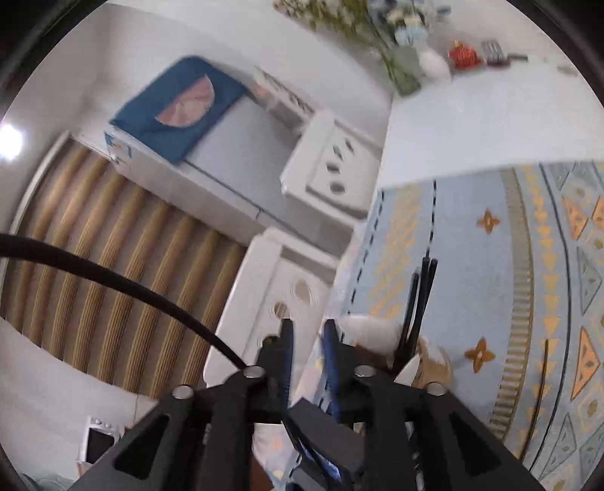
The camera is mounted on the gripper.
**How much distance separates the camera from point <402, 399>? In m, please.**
0.067 metres

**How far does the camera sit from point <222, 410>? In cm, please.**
6.2 centimetres

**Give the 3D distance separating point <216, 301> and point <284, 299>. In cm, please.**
117.2 centimetres

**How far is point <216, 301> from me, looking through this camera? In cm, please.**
149.9 centimetres

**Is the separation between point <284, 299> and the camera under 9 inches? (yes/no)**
no

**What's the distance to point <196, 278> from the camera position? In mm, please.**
1421 millimetres

